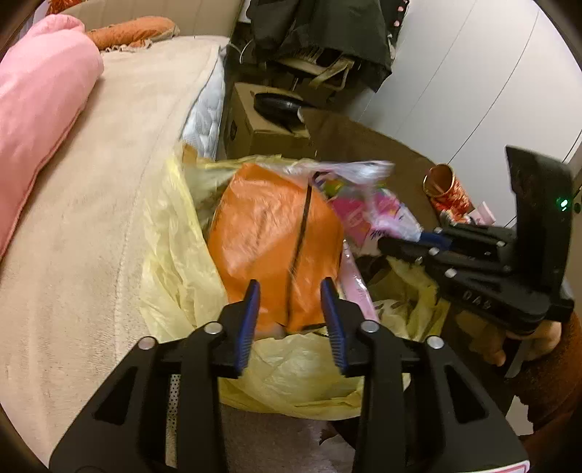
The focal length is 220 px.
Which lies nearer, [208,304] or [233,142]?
[208,304]

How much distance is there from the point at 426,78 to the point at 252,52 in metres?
0.886

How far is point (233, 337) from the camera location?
7.3 cm

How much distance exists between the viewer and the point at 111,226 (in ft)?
0.395

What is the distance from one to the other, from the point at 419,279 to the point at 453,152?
90.9 centimetres

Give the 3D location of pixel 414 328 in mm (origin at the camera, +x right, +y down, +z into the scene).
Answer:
(106, 81, 154)

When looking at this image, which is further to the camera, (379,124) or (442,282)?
(379,124)

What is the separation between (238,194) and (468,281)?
184 millimetres

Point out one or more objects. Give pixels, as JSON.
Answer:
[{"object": "orange packet", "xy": [276, 237]}, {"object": "yellow bag", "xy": [175, 255]}]

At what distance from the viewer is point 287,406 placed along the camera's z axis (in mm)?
92

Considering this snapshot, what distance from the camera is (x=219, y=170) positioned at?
7.91 inches

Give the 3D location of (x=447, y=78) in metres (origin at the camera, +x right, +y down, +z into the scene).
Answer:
(0.757, -0.738, 0.660)

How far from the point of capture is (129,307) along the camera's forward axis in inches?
3.93

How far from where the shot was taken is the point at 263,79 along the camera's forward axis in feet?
3.861

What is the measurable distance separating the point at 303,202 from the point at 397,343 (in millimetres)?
144

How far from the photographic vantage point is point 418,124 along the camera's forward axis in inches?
35.46

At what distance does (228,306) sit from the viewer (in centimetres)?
9.1

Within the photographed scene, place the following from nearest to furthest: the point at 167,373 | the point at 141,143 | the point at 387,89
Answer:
1. the point at 167,373
2. the point at 141,143
3. the point at 387,89
